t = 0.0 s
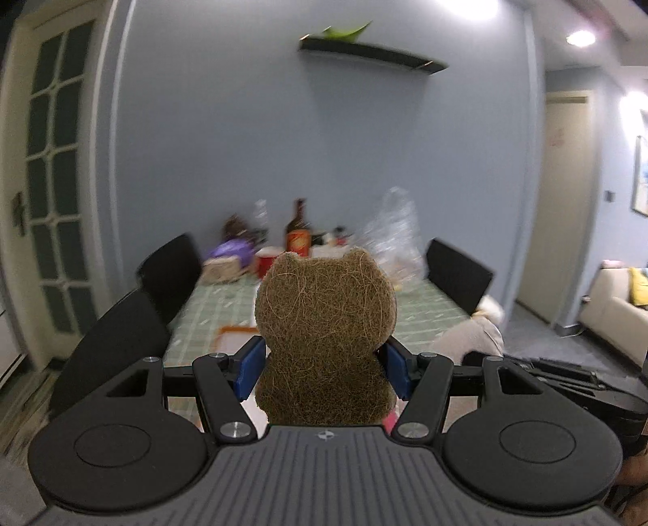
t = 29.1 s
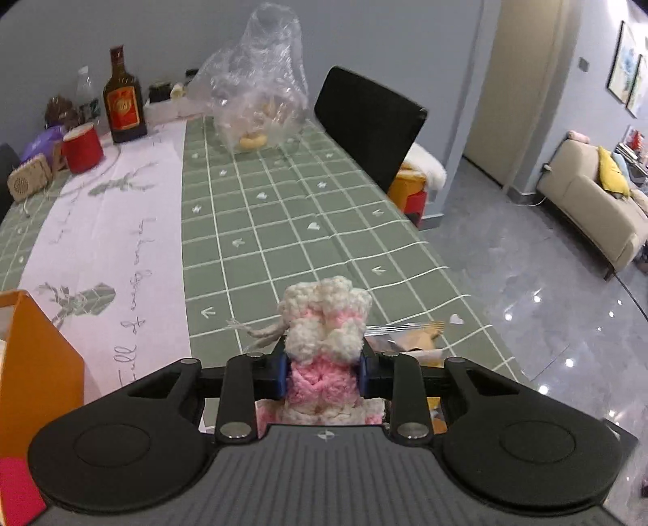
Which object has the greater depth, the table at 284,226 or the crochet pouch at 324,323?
table
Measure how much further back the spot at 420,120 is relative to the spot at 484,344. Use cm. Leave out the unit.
15.5
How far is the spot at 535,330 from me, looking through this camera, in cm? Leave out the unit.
118.3
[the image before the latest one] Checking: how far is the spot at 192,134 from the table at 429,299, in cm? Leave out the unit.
105.2
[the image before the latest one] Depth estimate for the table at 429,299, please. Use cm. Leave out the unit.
91.3
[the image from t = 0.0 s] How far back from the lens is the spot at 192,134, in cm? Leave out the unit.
100.7
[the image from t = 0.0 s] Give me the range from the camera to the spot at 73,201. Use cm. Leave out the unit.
106.9
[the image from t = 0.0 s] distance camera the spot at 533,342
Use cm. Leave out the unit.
195.7
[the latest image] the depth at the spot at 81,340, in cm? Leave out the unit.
24.4
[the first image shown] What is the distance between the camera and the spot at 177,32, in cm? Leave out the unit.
82.9
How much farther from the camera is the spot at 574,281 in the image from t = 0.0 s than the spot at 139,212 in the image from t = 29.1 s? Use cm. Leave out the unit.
153.1
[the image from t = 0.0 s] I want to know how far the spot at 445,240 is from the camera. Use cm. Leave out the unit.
136.9
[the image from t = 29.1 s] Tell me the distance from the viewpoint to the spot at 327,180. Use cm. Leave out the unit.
47.9
